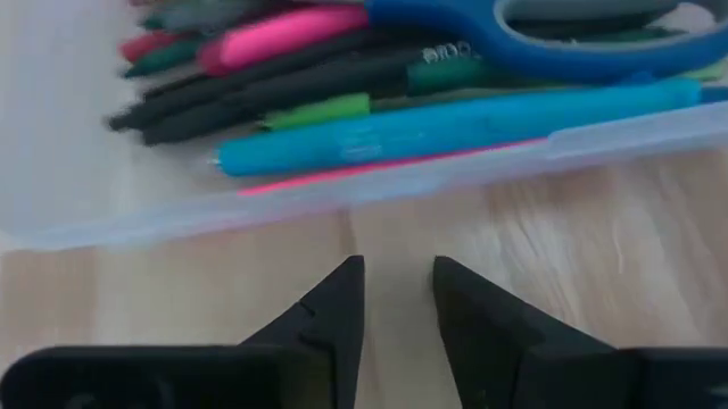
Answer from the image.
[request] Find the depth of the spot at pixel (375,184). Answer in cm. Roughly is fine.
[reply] Around 11 cm.
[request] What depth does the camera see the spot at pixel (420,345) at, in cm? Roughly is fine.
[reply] I'd estimate 10 cm.
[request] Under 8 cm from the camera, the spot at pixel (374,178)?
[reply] no
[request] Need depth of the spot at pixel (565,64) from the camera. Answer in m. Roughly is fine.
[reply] Maybe 0.10 m.
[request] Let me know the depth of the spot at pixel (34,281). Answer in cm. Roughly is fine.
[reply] Around 13 cm.
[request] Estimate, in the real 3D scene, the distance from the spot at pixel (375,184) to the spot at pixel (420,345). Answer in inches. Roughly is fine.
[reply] About 2 in.
